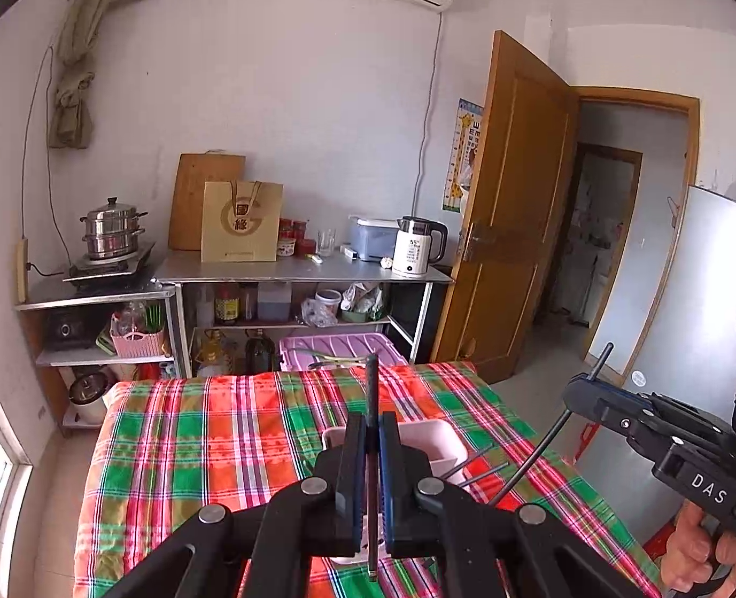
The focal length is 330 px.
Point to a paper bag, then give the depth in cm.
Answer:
(241, 230), 120.3 cm

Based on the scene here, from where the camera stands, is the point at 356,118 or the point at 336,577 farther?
the point at 356,118

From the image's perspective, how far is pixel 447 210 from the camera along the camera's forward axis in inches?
72.07

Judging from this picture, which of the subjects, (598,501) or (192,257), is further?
(192,257)

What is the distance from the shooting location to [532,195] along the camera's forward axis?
1501 millimetres

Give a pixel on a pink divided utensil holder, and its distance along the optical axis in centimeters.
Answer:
[444,443], 35.3 centimeters

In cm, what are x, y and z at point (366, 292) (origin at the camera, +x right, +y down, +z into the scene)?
(-0.5, -3.2, 165.5)

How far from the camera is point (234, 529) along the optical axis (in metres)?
0.06

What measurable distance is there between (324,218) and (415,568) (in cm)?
150.7

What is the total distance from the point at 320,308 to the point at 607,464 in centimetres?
143.1

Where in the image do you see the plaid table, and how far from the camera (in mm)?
[207,443], 422 mm

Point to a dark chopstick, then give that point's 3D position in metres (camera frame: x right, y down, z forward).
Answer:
(372, 385), at (0.002, 0.032, 0.120)

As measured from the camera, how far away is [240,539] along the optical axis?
2.24 inches

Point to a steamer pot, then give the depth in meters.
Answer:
[110, 230], 0.936 meters

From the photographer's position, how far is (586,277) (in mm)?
3456

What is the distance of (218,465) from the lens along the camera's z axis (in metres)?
0.39

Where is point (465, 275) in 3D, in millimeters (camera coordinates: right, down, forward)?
(452, -115, 1479)

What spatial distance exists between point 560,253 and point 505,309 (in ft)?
6.41

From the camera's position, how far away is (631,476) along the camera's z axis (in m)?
0.73

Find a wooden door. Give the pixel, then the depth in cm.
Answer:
(511, 219), 148.5 cm

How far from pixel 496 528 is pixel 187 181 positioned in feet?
5.13

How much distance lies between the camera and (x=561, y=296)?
132.54 inches

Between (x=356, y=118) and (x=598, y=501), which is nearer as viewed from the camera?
(x=598, y=501)
